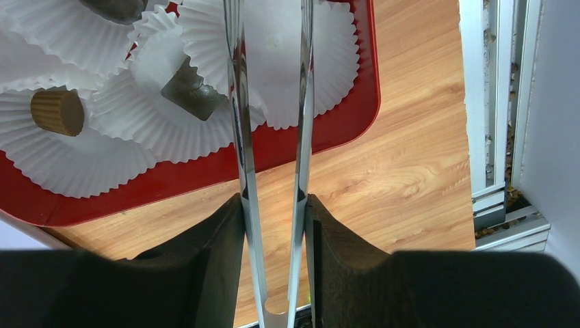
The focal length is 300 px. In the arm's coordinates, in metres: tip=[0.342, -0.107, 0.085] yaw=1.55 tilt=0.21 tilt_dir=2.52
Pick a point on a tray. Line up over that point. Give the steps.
Tray: at (31, 204)
Going straight down, the gripper lands at: (266, 128)
Gap right in the image ≈ -0.126 m
Gap up in the image ≈ -0.004 m
Image right, in the arm's axes = (cos(yaw), sin(yaw)) = (cos(1.55), sin(1.55)) = (0.021, 1.000)
Image up, in the arm's axes = (-sin(yaw), cos(yaw)) = (-1.000, 0.021)
Move = gap right × image right + gap up × image up = -0.126 × (0.021, 1.000) + (-0.004) × (-1.000, 0.021) = (0.001, -0.126) m
Goal = tip + move = (0.342, -0.107) + (0.001, -0.126) = (0.343, -0.233) m
Length of the move = √(0.001² + (-0.126)²) = 0.126 m
Lined up already (within 0.02 m)? 0.126 ≥ 0.02, so no
